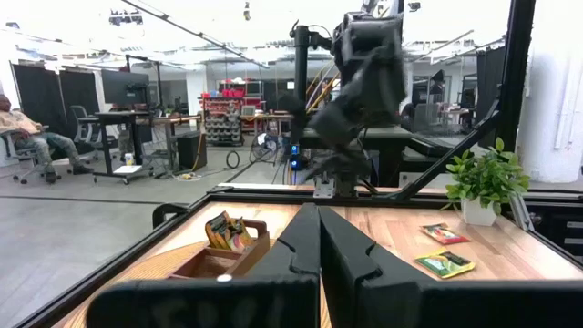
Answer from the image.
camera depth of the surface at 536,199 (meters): 0.67
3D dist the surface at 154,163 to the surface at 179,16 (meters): 2.19
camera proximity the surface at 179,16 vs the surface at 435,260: surface at 435,260
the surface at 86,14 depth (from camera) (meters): 4.25
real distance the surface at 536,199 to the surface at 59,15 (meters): 5.76
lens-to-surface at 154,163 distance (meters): 3.94
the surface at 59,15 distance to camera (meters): 4.21
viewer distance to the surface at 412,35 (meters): 3.99
